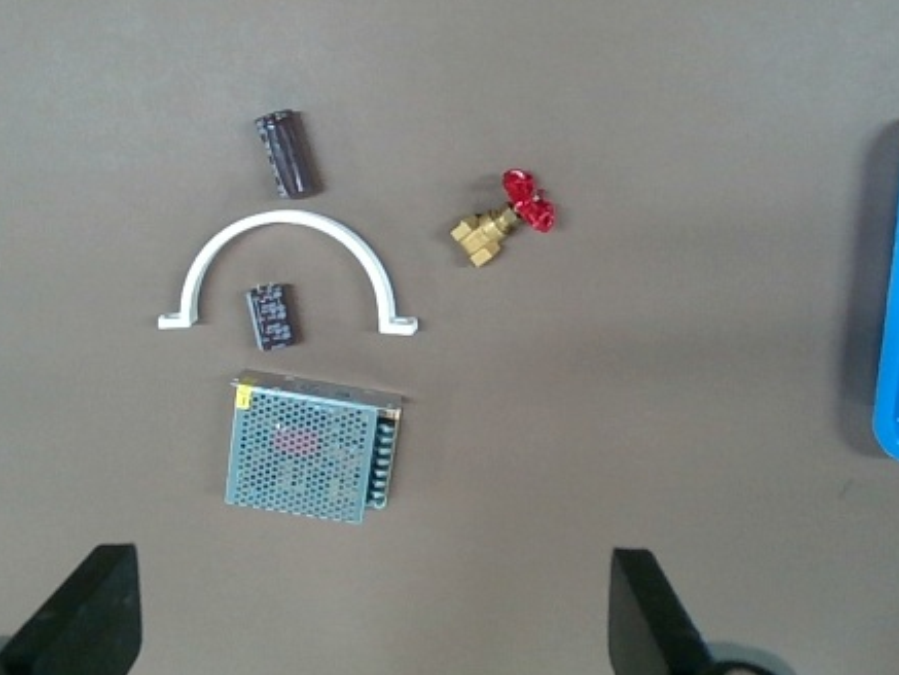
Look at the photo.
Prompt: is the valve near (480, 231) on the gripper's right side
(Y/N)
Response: Y.

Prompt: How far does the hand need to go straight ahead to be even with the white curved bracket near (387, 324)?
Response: 44.5 cm.

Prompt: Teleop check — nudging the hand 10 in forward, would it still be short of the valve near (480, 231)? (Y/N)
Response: Y.

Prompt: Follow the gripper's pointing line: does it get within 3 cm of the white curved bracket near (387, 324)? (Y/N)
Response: Y.

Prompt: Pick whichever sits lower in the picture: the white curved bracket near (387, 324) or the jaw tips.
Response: The jaw tips.

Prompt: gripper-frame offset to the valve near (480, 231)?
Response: Right 5.1 cm; up 6.8 cm; forward 43.4 cm.

